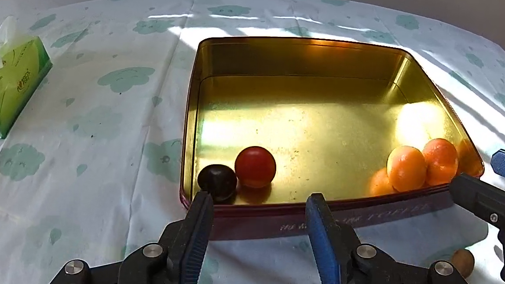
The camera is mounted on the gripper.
Input: Horizontally in the photo, is the path from the tomato located at column 255, row 165 to the gold tray located at column 331, row 106 to the right or to the left?
Output: right
Input: with the tomato located at column 255, row 165 as reference, is the gold tray located at column 331, row 106 up or down in the image
Output: up
Input: Would the robot find the tomato located at column 255, row 165 too wide for its fingers, which open to 10 millimetres? Reply YES or NO.
Output: YES
